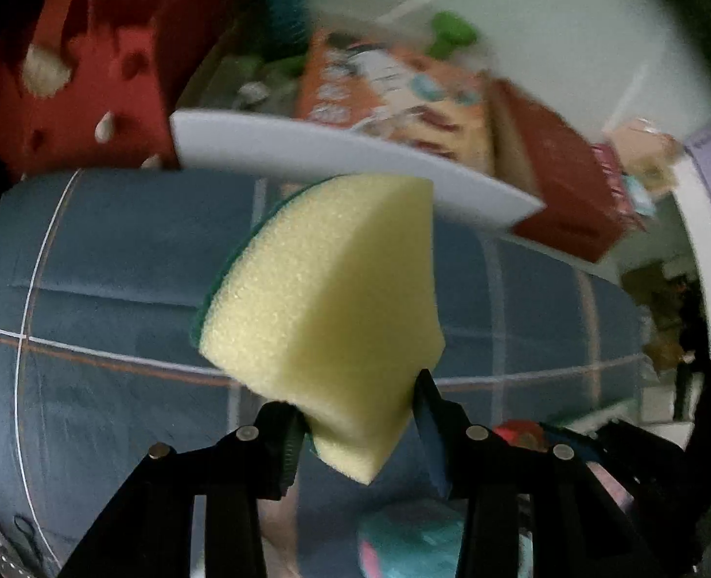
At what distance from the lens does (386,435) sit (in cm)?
10.9

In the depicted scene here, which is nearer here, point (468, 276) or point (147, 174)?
point (147, 174)

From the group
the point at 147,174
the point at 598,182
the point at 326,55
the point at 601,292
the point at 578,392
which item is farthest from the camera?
the point at 598,182

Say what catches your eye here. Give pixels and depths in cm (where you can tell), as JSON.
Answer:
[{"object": "red bag", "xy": [82, 78]}, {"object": "yellow sponge", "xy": [321, 307]}, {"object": "blue plaid bedsheet", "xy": [106, 268], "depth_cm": 18.1}]

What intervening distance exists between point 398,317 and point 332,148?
8.51 inches

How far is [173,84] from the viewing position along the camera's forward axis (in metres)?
0.195

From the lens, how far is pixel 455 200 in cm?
33.6

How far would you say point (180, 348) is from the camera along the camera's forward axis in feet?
0.624

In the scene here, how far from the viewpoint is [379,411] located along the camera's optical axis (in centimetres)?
10.5

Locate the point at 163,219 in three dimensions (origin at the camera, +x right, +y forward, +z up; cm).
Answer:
(-16.0, 20.9, 5.9)

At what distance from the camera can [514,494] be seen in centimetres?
5.1

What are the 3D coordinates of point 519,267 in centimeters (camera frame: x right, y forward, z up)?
(20.2, 33.2, 2.8)

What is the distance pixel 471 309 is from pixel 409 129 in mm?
212

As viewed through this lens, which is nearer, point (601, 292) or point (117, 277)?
point (117, 277)

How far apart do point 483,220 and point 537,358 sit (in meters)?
0.194

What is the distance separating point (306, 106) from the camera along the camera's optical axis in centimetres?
27.5

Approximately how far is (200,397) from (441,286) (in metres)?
0.232

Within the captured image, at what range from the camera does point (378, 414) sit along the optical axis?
0.343 feet
